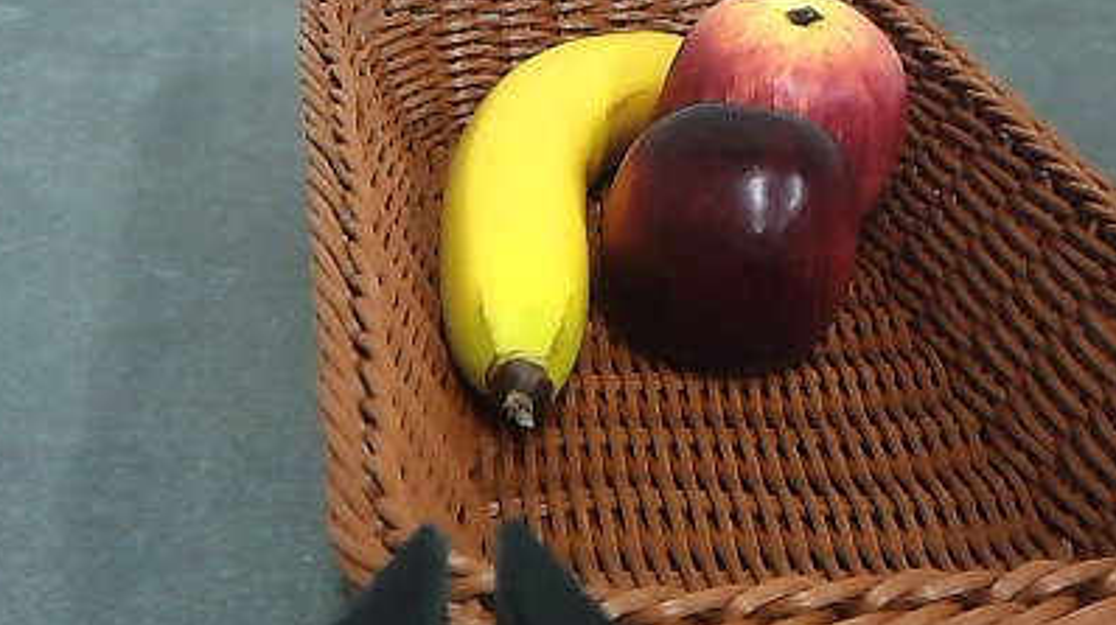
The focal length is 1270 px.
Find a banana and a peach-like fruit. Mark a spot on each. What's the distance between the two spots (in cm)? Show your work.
Banana: pixel (528, 214), depth ≈ 31.3 cm
Peach-like fruit: pixel (789, 68), depth ≈ 33.8 cm
Gap in the image plane ≈ 8.0 cm
Depth gap = 33.8 - 31.3 = 2.5 cm
Distance = sqrt(gap in the image plane^2 + depth gap^2) = sqrt(8.0^2 + 2.5^2) = 8.4 cm
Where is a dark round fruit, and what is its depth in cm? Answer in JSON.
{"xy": [730, 236], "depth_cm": 29.6}
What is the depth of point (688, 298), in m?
0.304
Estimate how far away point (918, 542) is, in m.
0.277
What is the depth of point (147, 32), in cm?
50.7
